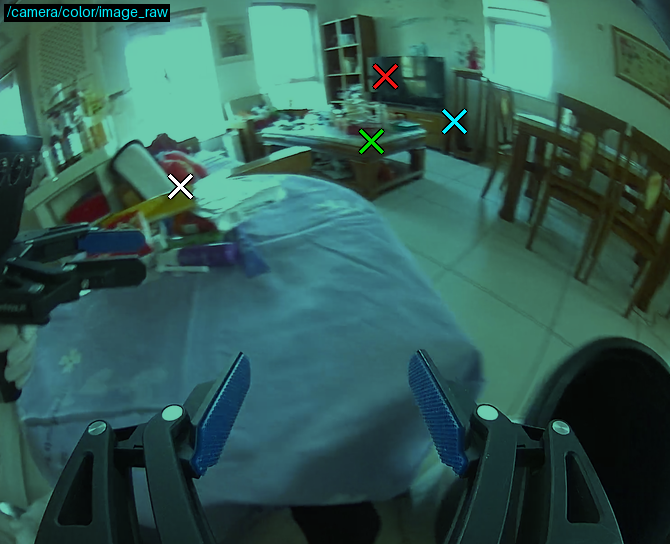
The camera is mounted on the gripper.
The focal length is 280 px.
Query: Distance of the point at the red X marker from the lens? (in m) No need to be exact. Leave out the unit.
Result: 3.2
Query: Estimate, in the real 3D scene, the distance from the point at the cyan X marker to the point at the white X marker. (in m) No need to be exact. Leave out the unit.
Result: 3.0
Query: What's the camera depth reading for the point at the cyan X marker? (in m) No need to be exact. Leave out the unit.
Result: 2.8
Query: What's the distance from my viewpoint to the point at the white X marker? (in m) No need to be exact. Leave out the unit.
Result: 1.1
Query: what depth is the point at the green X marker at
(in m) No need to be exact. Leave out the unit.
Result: 1.8
